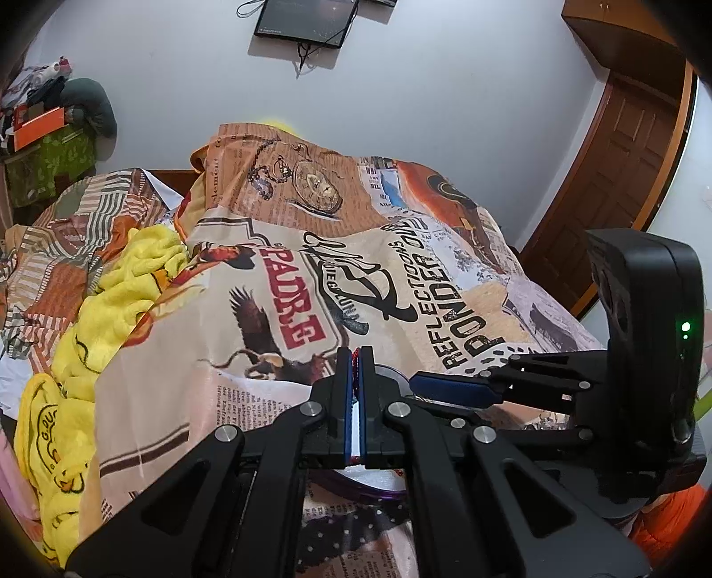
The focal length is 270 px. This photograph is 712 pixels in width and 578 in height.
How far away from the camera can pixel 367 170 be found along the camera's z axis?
74.8 centimetres

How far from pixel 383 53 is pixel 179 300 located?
139.3cm

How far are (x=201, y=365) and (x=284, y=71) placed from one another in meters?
1.318

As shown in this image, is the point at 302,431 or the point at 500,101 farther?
the point at 500,101

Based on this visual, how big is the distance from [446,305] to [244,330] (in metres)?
0.228

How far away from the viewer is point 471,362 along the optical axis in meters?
0.240

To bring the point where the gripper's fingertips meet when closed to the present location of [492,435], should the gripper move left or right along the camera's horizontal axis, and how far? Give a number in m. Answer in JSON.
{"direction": "right", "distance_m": 0.039}

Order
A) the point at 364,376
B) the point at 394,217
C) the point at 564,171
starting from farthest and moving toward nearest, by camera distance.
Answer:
the point at 564,171, the point at 394,217, the point at 364,376

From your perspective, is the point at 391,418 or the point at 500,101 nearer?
the point at 391,418

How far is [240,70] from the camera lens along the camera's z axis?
870mm

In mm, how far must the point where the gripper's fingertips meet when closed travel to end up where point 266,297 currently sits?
139

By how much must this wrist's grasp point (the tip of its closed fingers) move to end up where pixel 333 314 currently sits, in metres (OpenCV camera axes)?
(-0.022, -0.009, 0.128)

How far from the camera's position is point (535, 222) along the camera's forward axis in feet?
6.275

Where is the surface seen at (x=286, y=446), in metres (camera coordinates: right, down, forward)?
(-0.019, 0.043, 0.062)

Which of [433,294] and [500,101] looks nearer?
[433,294]

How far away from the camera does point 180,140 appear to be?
39.72 inches

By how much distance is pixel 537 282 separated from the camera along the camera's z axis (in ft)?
6.142

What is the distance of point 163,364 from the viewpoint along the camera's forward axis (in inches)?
6.51

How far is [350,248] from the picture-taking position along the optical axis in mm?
419

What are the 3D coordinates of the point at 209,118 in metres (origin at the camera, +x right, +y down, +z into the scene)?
(-0.709, -0.810, 0.993)

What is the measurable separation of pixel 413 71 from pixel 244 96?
2.751ft

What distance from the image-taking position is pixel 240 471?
5.8 cm

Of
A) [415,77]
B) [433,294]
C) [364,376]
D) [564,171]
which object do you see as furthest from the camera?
[564,171]

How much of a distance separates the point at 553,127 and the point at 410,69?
3.941ft

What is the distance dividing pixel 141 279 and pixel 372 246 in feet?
1.066

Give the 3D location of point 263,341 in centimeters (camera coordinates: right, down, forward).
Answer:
(-7.7, 4.5, 21.2)

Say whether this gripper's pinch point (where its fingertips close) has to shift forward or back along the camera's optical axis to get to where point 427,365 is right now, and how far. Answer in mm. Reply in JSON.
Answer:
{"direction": "forward", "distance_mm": 122}
